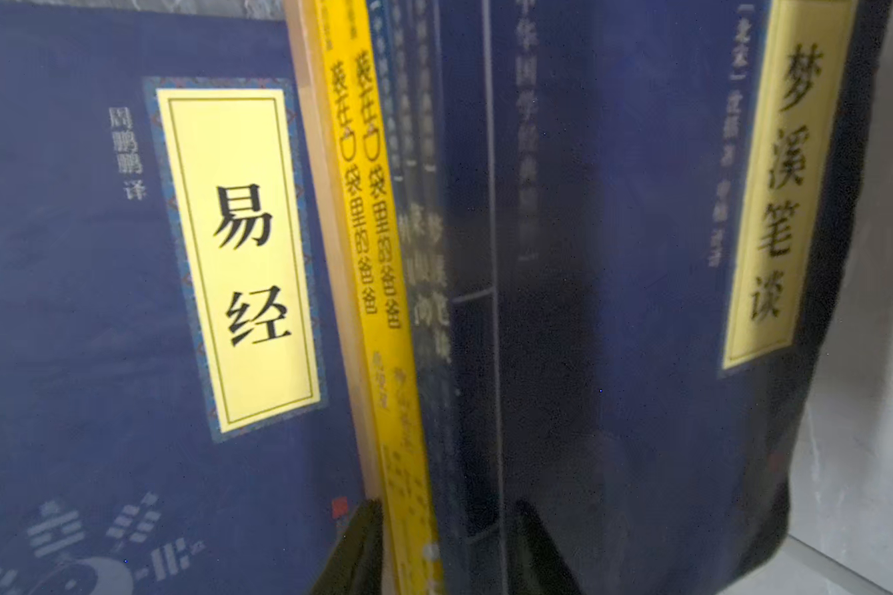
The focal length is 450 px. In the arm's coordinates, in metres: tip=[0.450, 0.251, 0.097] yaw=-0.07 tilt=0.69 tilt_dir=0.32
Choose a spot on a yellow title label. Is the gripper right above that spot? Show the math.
Yellow title label: pixel (810, 12)
Spot straight below the gripper: (439, 520)
Gap right in the picture ≈ 0.093 m
Gap up in the picture ≈ 0.102 m
Picture right, in the arm's axes = (cos(yaw), sin(yaw)) = (cos(-0.07), sin(-0.07)) = (0.998, -0.070)
Picture up, in the arm's axes = (-sin(yaw), cos(yaw)) = (0.070, 0.998)
Move = gap right × picture right + gap up × picture up = 0.093 × (0.998, -0.070) + 0.102 × (0.070, 0.998) = (0.100, 0.095) m
New position = tip + move = (0.450, 0.251) + (0.100, 0.095) = (0.550, 0.346) m
Length of the move = √(0.100² + 0.095²) = 0.138 m
Lined up (within 0.02 m)? 0.138 ≥ 0.02, so no
